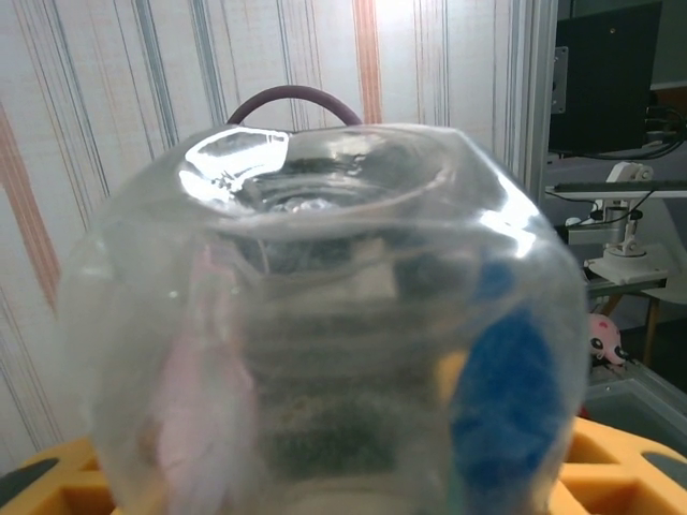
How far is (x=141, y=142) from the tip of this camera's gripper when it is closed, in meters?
0.612

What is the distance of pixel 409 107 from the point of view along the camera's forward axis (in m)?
0.636

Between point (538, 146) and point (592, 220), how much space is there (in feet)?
0.860

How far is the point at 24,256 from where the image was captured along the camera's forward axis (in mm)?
623

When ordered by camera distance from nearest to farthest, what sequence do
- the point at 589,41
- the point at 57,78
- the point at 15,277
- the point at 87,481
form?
the point at 87,481 → the point at 57,78 → the point at 15,277 → the point at 589,41

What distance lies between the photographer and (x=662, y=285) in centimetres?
117.8

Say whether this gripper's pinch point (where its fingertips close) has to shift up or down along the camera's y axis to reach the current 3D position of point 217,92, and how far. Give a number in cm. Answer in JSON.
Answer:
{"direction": "up", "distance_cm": 26.5}

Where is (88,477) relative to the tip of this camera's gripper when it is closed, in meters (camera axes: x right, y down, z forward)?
(-0.037, -0.002, -0.033)

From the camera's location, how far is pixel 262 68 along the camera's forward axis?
0.590 meters

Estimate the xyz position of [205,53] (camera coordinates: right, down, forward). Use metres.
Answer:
(-0.185, -0.279, 0.574)

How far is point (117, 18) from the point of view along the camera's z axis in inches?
21.49

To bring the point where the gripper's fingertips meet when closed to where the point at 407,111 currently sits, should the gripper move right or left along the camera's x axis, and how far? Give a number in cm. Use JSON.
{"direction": "right", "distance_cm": 10.3}

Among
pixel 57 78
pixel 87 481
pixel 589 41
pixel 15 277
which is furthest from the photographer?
pixel 589 41

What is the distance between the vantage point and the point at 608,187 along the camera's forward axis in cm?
75.5

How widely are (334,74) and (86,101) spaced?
1.139 ft

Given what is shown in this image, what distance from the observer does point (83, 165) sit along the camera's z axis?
23.47 inches

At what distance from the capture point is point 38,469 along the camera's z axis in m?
0.062

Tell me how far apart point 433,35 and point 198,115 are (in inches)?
14.20

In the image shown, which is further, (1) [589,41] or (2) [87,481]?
(1) [589,41]

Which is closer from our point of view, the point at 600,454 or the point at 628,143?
the point at 600,454

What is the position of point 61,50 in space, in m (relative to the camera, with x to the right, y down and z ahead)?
(-0.368, -0.270, 0.548)

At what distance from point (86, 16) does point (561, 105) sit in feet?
2.513

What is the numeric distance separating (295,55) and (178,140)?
8.18 inches

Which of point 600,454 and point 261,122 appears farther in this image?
point 261,122

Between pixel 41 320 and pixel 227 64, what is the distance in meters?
0.491

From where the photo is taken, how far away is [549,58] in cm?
61.9

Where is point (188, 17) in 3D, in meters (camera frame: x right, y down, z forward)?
(-0.203, -0.319, 0.557)
